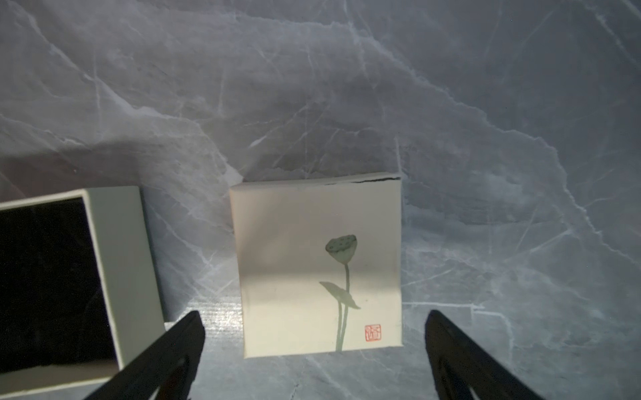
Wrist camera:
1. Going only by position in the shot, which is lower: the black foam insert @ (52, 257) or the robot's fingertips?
The robot's fingertips.
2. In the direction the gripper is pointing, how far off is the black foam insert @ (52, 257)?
0.036 m.
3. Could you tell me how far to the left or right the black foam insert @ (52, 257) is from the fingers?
0.151 m left.
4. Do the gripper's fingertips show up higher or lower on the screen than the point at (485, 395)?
Higher.
